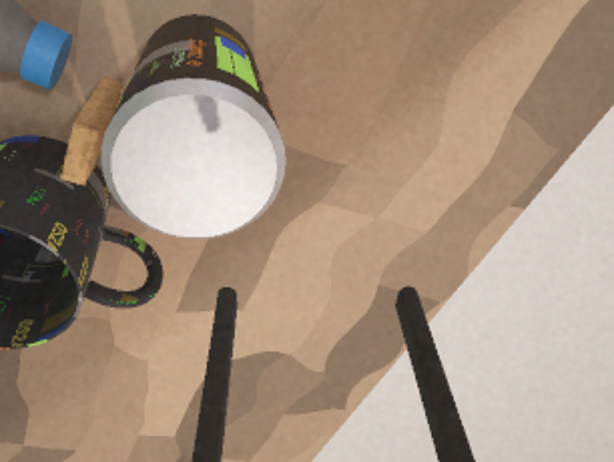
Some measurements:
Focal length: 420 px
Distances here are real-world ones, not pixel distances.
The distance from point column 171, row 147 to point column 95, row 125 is 7 cm.
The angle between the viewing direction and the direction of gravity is 39 degrees.
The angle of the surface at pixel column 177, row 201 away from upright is 90 degrees.
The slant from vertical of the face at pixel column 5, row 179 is 1 degree.
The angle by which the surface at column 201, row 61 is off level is 90 degrees.
